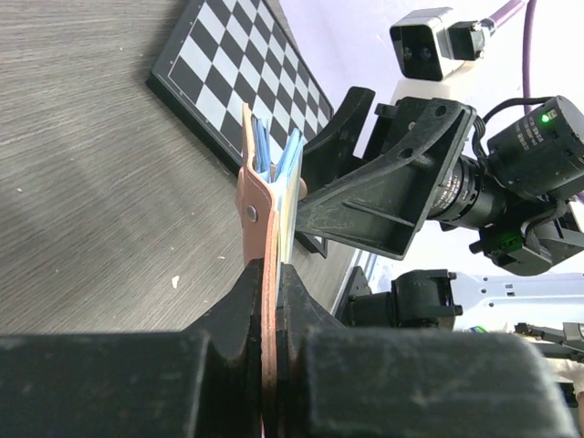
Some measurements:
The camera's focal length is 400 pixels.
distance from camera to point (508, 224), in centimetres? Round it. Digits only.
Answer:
33
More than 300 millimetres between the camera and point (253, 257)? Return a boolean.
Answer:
False
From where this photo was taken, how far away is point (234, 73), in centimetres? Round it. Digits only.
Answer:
44
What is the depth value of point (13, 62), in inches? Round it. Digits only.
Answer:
10
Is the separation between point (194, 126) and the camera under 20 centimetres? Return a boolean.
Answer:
False
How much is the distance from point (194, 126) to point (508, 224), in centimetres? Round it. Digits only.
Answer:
29
